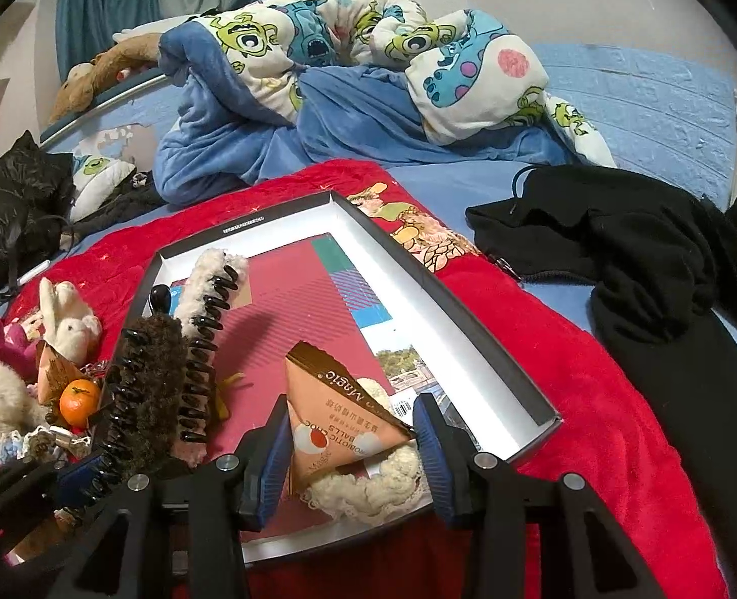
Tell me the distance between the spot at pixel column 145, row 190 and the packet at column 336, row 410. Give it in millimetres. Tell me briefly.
1014 millimeters or so.
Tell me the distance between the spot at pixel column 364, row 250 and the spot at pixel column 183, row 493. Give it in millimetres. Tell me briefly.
231 millimeters or so.
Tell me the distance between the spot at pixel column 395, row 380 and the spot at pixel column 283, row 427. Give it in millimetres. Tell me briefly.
80 millimeters or so.
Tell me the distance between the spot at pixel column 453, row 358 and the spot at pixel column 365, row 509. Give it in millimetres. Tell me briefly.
93 millimeters or so.
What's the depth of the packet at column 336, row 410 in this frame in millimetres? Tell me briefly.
Roughly 97 millimeters from the viewpoint.
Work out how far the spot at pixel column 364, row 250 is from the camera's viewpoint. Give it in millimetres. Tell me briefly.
266 millimeters.
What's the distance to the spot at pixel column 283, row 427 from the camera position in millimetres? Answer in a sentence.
The spot at pixel column 283, row 427 sits about 90 millimeters away.
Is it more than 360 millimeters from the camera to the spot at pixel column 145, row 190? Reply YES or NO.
YES
